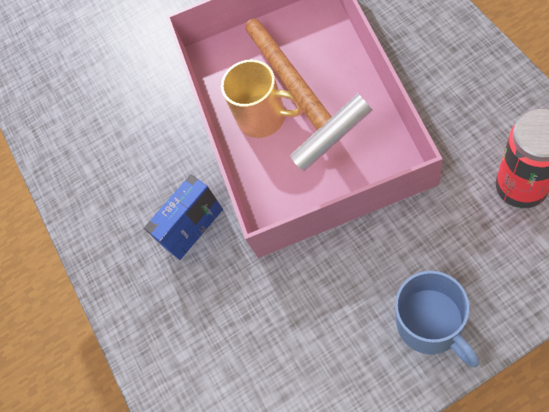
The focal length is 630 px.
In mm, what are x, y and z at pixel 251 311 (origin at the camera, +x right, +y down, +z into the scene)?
(-29, 135, 817)

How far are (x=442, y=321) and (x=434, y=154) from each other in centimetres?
20.4

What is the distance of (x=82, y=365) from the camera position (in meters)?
1.74

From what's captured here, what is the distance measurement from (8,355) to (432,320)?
55.71 inches

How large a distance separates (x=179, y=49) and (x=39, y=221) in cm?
121.5

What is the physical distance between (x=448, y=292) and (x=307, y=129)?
0.30 meters

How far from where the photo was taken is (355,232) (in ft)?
2.73

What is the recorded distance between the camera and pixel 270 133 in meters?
0.91

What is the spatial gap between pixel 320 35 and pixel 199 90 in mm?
202

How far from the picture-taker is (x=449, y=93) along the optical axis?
886 mm

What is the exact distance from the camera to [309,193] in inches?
33.99

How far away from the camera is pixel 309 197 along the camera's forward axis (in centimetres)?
86.1

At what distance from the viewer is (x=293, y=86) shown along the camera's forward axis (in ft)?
2.69

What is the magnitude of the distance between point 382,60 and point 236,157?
0.24 metres

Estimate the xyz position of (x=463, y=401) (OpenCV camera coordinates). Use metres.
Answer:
(0.457, 0.472, 1.519)

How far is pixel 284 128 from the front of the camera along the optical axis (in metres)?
0.91

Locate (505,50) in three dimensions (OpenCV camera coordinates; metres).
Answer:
(0.330, -0.222, 0.896)

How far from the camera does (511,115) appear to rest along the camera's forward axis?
855 millimetres
